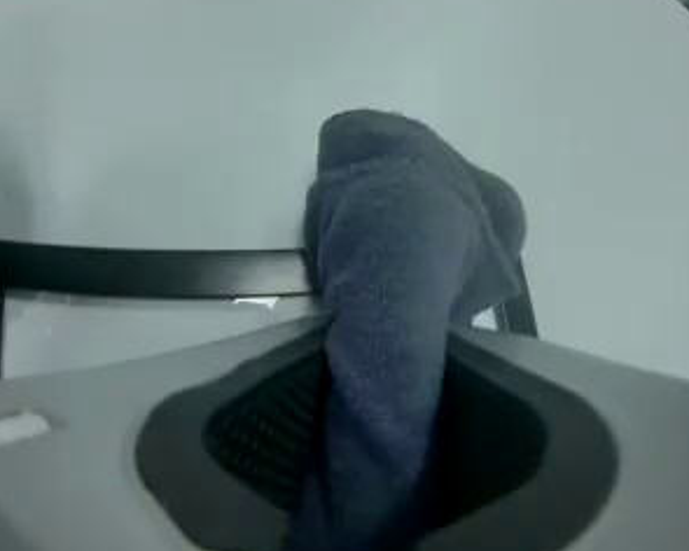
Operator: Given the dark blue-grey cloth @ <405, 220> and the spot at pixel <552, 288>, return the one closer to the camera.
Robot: That would be the dark blue-grey cloth @ <405, 220>.
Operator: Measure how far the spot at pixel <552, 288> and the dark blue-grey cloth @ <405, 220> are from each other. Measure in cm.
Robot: Somewhere around 11.2 centimeters.
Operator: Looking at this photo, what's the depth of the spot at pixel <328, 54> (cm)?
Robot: The spot at pixel <328, 54> sits about 15.1 centimeters away.
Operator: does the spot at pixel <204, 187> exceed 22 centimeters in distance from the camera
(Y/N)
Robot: N
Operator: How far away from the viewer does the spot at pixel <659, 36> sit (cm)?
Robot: I'd say 25.4 centimeters.
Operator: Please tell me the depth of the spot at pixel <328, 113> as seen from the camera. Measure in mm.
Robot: Depth: 147 millimeters.
